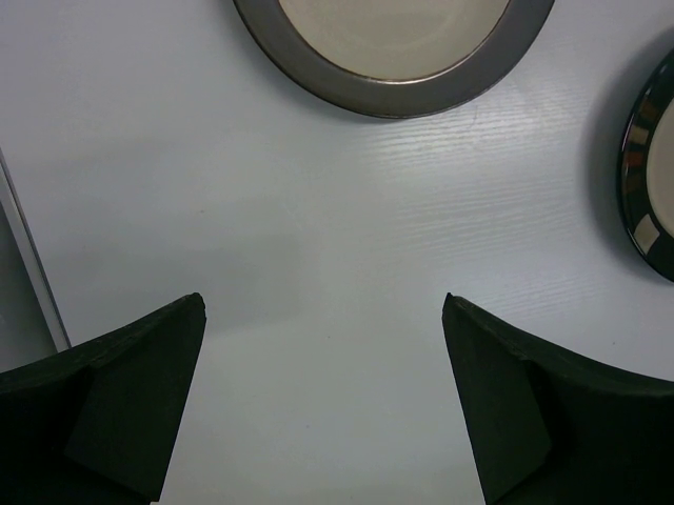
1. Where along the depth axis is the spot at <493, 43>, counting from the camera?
0.28 meters
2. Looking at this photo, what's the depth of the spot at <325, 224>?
0.32 meters
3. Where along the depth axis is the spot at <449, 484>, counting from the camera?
0.39 meters
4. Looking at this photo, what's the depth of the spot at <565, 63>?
0.31 meters
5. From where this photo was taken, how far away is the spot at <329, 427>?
0.36 meters
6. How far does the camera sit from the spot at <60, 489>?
0.08 meters
